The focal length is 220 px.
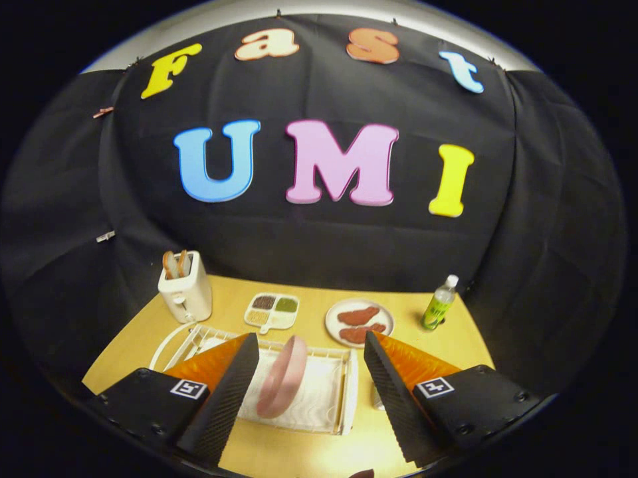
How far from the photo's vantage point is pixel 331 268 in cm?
77.5

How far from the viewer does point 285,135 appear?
1.925ft

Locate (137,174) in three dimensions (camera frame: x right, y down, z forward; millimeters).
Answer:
(-733, -315, 618)

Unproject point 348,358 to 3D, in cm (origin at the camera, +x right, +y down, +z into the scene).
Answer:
(6.4, 28.9, 39.2)

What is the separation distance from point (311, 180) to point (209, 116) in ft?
1.443

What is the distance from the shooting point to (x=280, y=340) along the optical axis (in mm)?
493

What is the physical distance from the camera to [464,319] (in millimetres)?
536

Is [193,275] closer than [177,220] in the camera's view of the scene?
Yes

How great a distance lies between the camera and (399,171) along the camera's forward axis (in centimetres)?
62.6

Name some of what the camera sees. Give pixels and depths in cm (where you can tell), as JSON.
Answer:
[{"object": "white toaster", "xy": [185, 289], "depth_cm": 45.8}, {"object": "white dish rack", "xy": [343, 392], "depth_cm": 33.5}, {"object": "pink plate", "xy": [282, 376]}, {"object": "divided tray", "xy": [272, 311], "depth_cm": 59.2}, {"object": "black cloth wall", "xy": [317, 251], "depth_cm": 75.0}, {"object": "wooden table", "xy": [470, 345], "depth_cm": 43.1}]

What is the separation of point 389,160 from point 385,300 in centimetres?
51.1

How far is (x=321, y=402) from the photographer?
12.20 inches

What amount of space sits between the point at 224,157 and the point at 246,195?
16.6 cm

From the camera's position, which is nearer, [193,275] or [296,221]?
[193,275]

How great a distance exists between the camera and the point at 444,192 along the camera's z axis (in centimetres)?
64.7

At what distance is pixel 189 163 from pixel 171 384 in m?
0.770

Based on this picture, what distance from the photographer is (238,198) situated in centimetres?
67.3

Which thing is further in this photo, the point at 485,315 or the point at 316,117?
the point at 485,315
